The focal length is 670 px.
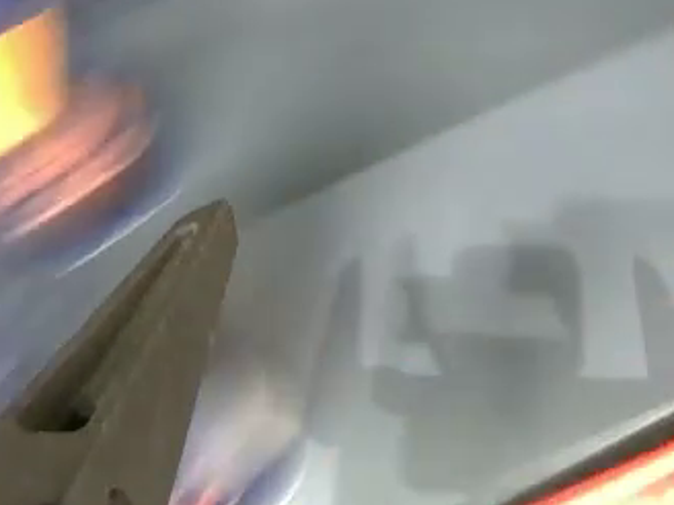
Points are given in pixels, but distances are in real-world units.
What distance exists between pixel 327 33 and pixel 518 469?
0.215 meters

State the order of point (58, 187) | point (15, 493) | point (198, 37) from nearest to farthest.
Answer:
1. point (15, 493)
2. point (58, 187)
3. point (198, 37)

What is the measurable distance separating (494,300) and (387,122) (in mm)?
95

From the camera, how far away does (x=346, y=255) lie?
26.4 centimetres

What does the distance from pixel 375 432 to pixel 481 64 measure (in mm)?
161

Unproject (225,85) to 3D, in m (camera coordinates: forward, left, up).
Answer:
(0.325, 0.051, 0.078)

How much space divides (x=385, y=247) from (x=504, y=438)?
86 mm

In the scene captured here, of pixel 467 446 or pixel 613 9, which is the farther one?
pixel 613 9

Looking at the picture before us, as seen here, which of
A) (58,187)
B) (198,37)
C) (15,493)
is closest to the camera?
(15,493)

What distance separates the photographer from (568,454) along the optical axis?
8.10 inches

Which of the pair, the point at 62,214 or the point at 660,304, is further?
the point at 62,214

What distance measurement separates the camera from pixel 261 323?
0.262 m

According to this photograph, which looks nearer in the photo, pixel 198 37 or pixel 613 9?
pixel 613 9

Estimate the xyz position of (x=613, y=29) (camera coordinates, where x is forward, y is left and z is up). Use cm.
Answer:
(27.3, -11.8, 9.6)

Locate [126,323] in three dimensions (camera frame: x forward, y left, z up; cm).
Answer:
(9.9, 2.9, -1.0)

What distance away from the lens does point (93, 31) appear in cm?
36.3

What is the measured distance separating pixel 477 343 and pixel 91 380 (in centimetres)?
16.4

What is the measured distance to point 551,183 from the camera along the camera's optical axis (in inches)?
9.87

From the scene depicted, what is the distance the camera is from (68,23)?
1.174ft

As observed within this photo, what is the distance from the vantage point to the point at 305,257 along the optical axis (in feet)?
0.883

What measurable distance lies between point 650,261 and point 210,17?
0.804 feet

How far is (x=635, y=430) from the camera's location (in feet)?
0.665

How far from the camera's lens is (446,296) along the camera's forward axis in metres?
0.243
